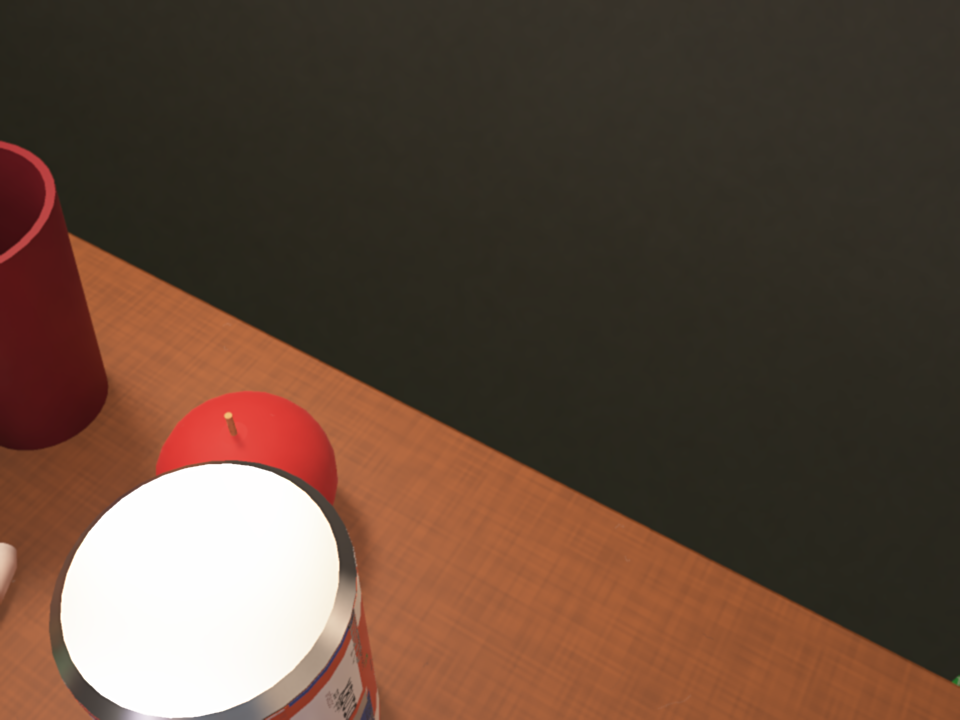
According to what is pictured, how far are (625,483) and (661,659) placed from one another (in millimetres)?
652

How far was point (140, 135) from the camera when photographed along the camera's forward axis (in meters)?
1.010

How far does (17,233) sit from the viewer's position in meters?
0.362

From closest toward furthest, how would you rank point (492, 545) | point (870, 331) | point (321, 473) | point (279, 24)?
point (321, 473) → point (492, 545) → point (870, 331) → point (279, 24)

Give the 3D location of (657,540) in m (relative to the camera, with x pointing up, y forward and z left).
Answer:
(-0.070, 0.360, -0.068)

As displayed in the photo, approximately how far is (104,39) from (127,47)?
3.1 centimetres

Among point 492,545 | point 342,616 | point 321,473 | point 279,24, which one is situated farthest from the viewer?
point 279,24

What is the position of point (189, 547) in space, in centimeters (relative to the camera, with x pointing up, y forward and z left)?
(-4.7, 23.3, 7.2)

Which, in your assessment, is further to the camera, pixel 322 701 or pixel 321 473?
pixel 321 473

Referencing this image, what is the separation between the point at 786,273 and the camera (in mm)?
680

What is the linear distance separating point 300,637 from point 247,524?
3.4cm

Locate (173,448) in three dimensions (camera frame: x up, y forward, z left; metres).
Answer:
(-0.030, 0.319, 0.105)

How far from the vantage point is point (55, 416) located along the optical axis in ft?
1.203

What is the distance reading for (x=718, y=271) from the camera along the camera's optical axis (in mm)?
712

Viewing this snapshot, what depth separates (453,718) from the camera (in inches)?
12.44

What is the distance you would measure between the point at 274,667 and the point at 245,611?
1.6 centimetres

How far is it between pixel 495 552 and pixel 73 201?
1.035 meters

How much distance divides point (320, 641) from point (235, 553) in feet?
0.105

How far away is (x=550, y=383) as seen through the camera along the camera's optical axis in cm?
92.5

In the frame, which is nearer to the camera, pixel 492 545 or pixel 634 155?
pixel 492 545

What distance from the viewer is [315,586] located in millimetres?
227

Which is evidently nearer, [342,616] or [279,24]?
[342,616]

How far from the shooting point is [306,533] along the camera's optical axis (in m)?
0.236
